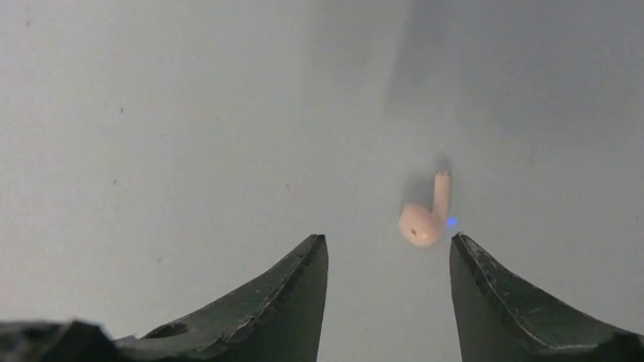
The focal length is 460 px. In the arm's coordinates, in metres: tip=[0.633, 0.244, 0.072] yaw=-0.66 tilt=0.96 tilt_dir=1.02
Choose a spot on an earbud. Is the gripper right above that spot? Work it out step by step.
Earbud: pixel (422, 222)
Going straight down, the gripper lands at: (405, 239)
Offset right in the picture ≈ 0.007 m
Offset up in the picture ≈ 0.008 m
Picture right, in the arm's axes = (cos(yaw), sin(yaw)) = (cos(-0.66), sin(-0.66)) = (0.790, -0.613)
Picture up, in the arm's axes = (-sin(yaw), cos(yaw)) = (0.613, 0.790)
Move = offset right × picture right + offset up × picture up = 0.007 × (0.790, -0.613) + 0.008 × (0.613, 0.790) = (0.010, 0.002) m
Goal = tip + move = (0.633, 0.244) + (0.010, 0.002) = (0.643, 0.246) m
Distance to move = √(0.010² + 0.002²) = 0.010 m
Lined up (within 0.02 m)? 0.010 < 0.02, so yes
